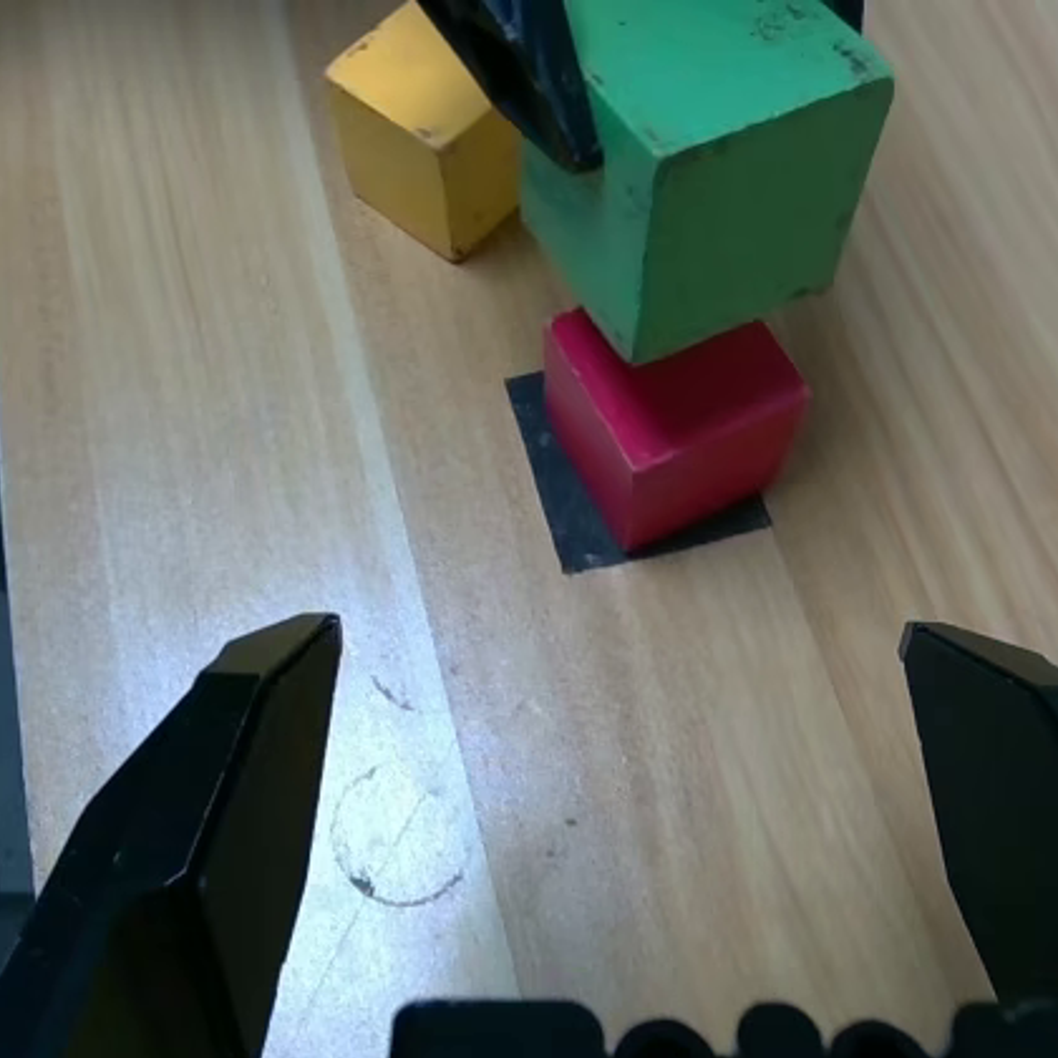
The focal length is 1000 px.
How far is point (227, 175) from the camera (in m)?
0.26
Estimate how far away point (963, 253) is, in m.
0.25
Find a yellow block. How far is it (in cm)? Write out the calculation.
Pixel: (432, 157)
Endpoints: (348, 50), (490, 230)
Apparent span = sqrt((490 - 348)**2 + (230 - 50)**2) = 229 px
True span ~ 5.2 cm
Depth = focal length * true span / apparent span = 1000 * 5.2 / 229 = 22.7 cm
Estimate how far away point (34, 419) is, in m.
0.23
